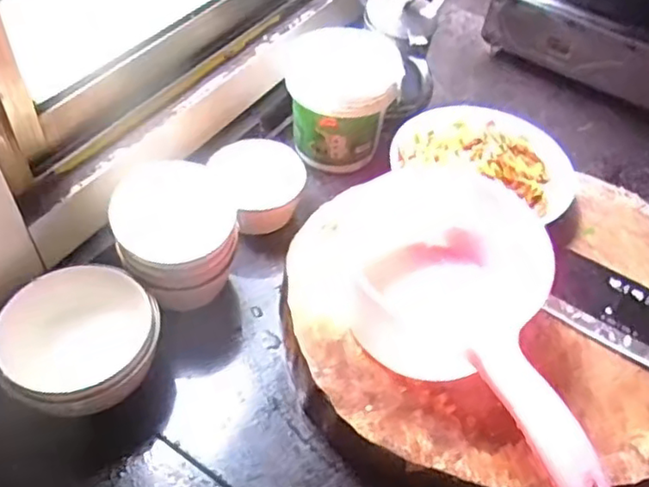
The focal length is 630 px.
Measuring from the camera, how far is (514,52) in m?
0.948

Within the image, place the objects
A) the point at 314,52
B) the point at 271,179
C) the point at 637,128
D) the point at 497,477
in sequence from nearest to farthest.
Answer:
the point at 497,477 < the point at 271,179 < the point at 314,52 < the point at 637,128

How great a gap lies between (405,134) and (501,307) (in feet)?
0.805

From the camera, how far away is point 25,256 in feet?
1.865

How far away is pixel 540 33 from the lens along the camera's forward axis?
893 millimetres

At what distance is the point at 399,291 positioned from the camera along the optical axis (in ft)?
1.907

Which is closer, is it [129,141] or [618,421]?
[618,421]

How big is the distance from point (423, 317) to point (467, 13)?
658 millimetres

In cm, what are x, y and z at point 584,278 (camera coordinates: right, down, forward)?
(24.9, 3.3, 60.6)

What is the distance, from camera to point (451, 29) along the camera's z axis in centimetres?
100.3

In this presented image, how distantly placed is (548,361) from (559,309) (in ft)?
0.182

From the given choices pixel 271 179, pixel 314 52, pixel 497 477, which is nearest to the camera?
pixel 497 477

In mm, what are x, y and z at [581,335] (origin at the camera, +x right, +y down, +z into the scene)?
(233, 83, 573)

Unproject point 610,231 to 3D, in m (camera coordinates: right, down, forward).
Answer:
(0.298, -0.013, 0.659)

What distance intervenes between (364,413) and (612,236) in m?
0.334

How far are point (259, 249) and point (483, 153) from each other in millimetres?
260

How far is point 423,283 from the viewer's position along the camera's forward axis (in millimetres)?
584

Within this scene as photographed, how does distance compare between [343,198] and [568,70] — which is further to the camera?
[568,70]

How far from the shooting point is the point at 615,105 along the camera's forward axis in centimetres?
88.2

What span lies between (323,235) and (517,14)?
0.498 m

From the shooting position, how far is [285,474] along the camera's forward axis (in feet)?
1.794

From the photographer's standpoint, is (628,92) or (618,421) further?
(628,92)

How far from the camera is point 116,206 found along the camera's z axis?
1.868 ft
